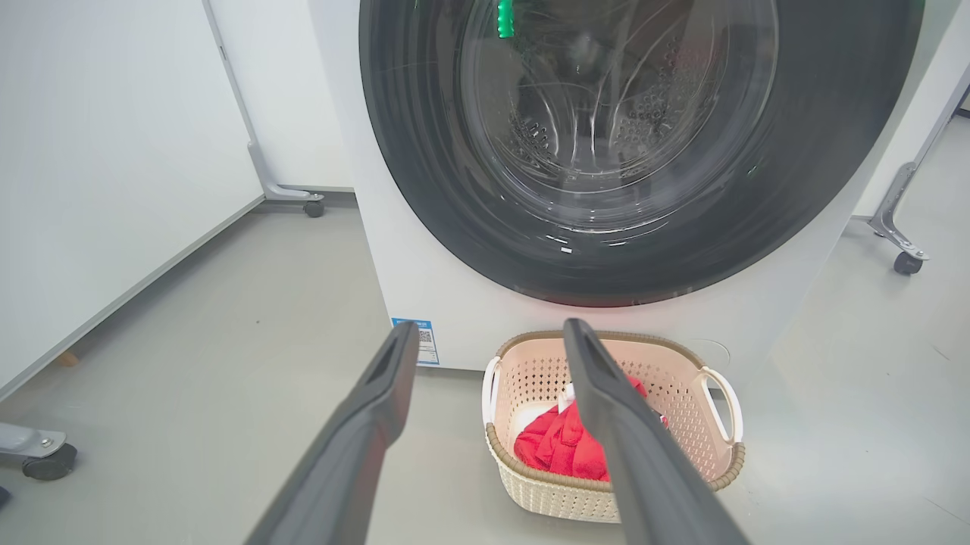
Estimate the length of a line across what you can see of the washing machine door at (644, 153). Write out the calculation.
Physical size: about 42.1 cm
Endpoints: (381, 153), (867, 153)
Size in pixels = 867 - 381 = 486 px
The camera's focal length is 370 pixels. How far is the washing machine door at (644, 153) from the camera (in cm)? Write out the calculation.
Depth = focal length * physical size / size in pixels = 370 * 42.1 / 486 = 32.1 cm
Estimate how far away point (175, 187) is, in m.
0.745
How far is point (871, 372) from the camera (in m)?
0.585
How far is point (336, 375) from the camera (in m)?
0.616
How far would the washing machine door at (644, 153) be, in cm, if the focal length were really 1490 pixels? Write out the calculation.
Depth = focal length * physical size / size in pixels = 1490 * 42.1 / 486 = 129.1 cm
